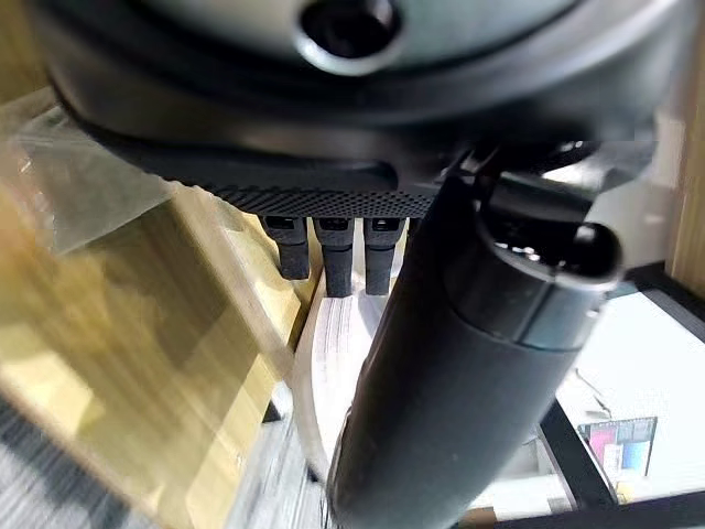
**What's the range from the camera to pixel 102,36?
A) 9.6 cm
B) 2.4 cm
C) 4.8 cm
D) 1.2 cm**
C

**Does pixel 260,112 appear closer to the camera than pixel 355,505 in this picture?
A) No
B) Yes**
B

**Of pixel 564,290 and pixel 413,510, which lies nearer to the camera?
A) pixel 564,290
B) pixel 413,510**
A

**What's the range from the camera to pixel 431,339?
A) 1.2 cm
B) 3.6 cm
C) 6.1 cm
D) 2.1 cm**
C

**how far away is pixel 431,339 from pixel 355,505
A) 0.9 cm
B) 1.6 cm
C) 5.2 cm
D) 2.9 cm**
C

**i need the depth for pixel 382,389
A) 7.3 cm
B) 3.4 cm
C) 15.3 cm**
A

